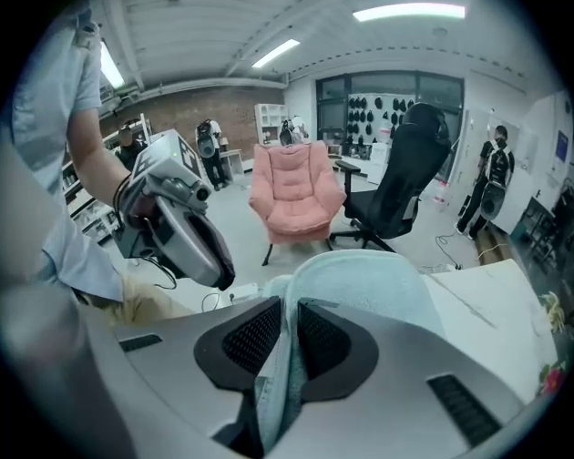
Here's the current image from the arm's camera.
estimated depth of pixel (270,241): 101.6 centimeters
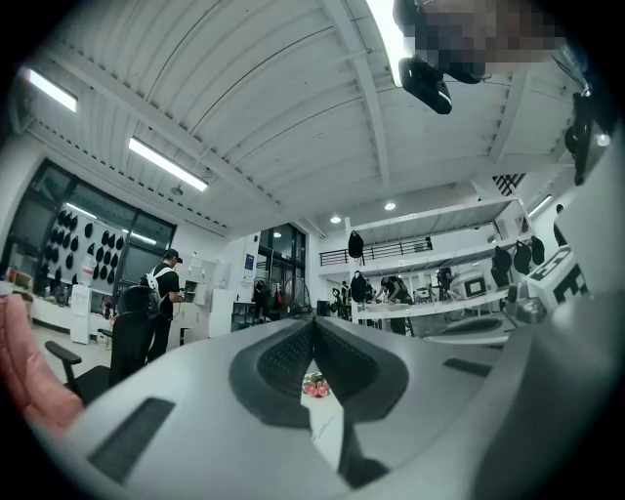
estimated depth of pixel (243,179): 202.0 centimeters
